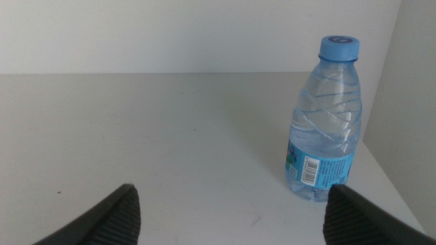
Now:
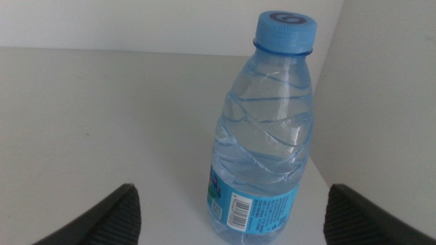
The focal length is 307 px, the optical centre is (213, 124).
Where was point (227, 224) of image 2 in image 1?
[301, 180]
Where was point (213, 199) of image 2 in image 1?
[291, 165]
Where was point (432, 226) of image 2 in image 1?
out of view
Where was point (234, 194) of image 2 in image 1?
[306, 157]
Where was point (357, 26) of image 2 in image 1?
[410, 40]
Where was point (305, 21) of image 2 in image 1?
[352, 41]
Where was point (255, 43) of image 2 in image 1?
[319, 56]
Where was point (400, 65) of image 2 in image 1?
out of view
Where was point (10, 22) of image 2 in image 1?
[129, 52]
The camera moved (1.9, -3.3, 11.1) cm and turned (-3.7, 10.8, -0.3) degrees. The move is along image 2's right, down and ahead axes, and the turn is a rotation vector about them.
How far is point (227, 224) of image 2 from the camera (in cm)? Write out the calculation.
In image 1: (301, 180)
Lens distortion: small
With the camera's turn undone = (301, 180) rotated by (3.7, -10.8, 0.3) degrees = (240, 158)
Disparity in y = 158 − 224 = -66 px
Pixels from centre = 158 − 124 = 34 px
Depth = (focal length × move down − pixels from centre × move ahead) / disparity = (307 × (-3.3) − 34 × 11.1) / (-66) = (-1013.1 − 377.4) / (-66) = -1390.5 / (-66) = 21.1 cm
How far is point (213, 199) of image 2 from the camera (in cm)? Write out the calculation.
In image 1: (291, 165)
Lens distortion: small
With the camera's turn undone = (291, 165) rotated by (3.7, -10.8, 0.3) degrees = (231, 144)
Disparity in y = 144 − 199 = -55 px
Pixels from centre = 144 − 124 = 20 px
Depth = (focal length × move down − pixels from centre × move ahead) / disparity = (307 × (-3.3) − 20 × 11.1) / (-55) = (-1013.1 − 222) / (-55) = -1235.1 / (-55) = 22.5 cm
